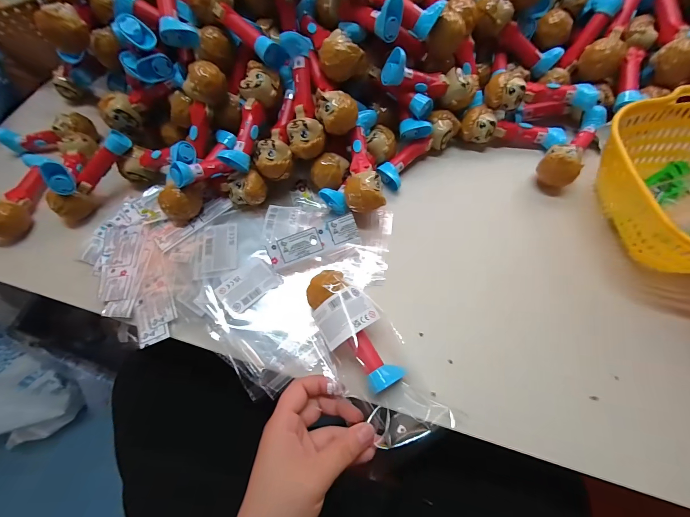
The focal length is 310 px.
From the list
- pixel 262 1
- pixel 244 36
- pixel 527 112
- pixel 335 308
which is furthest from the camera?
pixel 527 112

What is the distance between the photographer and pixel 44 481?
1.075 metres

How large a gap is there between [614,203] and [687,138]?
0.151 metres

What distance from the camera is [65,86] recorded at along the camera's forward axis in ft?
1.622

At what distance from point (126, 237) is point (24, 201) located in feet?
0.512

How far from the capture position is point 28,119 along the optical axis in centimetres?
53.5

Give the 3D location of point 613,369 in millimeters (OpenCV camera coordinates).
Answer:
(268, 111, 309)

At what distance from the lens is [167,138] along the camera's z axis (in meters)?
0.419

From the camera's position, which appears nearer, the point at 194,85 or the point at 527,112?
the point at 194,85

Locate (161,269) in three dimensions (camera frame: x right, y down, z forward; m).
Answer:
(-0.207, 0.013, 0.350)

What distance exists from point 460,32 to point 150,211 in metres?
0.420

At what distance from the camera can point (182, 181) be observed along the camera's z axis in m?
0.332

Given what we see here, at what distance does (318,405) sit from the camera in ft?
0.934

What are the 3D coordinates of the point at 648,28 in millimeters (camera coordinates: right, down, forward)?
(367, -278, 373)

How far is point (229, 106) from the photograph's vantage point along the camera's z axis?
0.393m

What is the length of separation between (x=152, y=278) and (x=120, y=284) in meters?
0.032

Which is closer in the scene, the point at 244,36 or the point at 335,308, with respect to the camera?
the point at 335,308

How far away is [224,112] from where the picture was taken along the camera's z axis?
0.395 metres

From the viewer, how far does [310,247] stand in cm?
32.6

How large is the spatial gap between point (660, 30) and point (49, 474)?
190.0 cm

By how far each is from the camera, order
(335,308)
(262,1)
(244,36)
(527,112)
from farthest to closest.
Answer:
(527,112) > (262,1) > (244,36) > (335,308)

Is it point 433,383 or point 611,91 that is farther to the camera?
point 611,91

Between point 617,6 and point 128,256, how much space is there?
652 mm
